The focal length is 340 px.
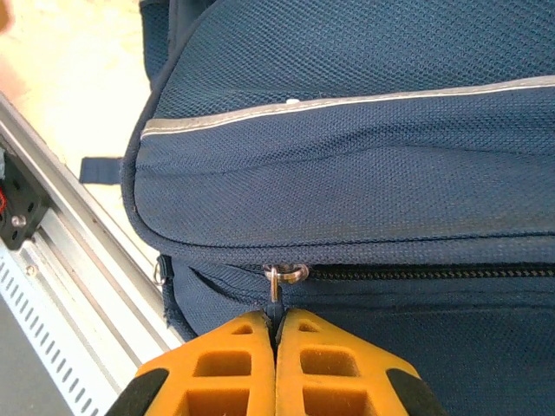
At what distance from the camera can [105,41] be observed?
0.326m

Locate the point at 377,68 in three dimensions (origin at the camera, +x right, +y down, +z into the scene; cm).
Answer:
(3.5, -4.9, 11.9)

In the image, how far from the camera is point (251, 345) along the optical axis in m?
0.072

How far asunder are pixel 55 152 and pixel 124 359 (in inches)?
8.54

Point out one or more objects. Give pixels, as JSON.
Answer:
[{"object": "large navy fabric backpack", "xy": [363, 104]}]

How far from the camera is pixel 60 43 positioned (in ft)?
1.158

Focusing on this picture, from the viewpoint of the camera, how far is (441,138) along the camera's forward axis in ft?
0.359

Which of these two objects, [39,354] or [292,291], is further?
[39,354]

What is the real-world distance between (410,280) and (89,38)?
1.229 ft

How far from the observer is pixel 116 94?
0.313 meters

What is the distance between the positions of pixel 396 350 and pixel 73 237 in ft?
1.015

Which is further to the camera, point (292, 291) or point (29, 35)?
point (29, 35)

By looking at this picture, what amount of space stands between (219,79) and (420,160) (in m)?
0.087

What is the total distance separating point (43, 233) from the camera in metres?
0.336

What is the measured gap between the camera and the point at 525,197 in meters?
0.095

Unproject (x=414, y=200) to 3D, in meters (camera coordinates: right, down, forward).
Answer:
(0.040, -0.002, 0.100)

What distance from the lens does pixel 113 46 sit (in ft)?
1.052

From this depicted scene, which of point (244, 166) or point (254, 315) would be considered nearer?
point (254, 315)
